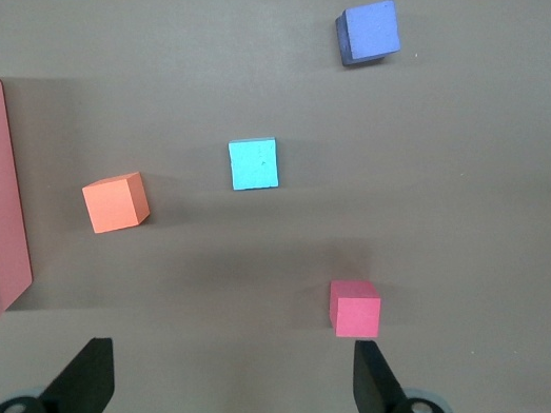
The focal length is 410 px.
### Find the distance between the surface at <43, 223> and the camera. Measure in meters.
~0.577 m

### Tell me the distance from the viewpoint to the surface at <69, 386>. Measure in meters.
~0.115 m

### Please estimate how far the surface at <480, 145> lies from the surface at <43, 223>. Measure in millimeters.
~634 mm

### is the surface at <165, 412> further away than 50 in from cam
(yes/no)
no

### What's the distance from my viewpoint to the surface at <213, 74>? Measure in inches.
~21.3 in

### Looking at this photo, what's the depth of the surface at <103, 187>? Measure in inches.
~20.0 in

